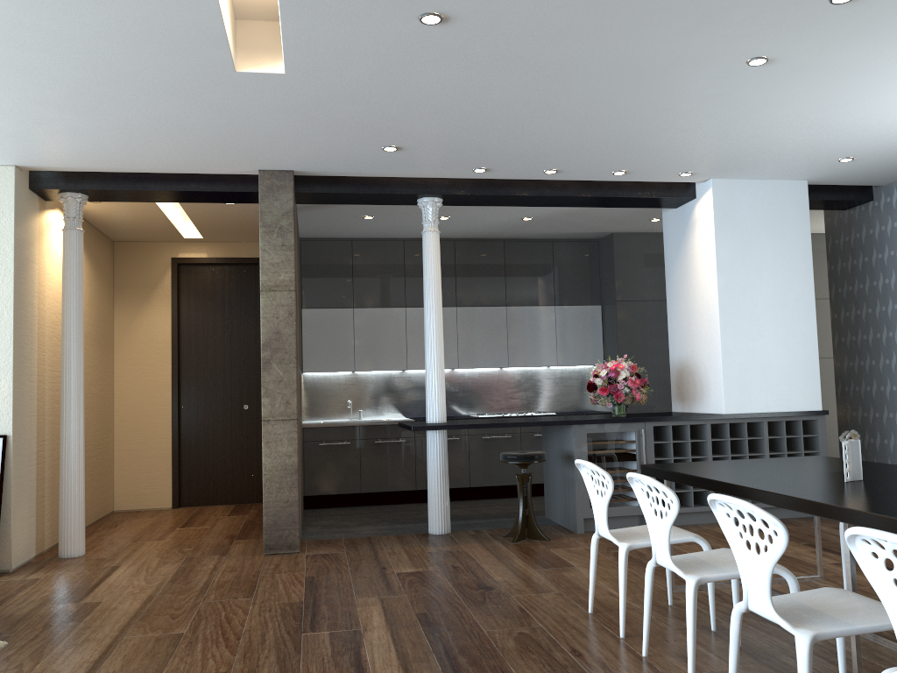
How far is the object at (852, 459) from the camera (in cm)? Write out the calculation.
Edges: (848, 430), (855, 480)
Real size ≈ 24.0 cm
Size in the image = √((855 − 848)² + (480 − 430)²) = 50 px
Focal length ≈ 780 px
Distance from the camera = focal length × real size ÷ size in the image = 780 × 24.0 ÷ 50 = 374.4 cm
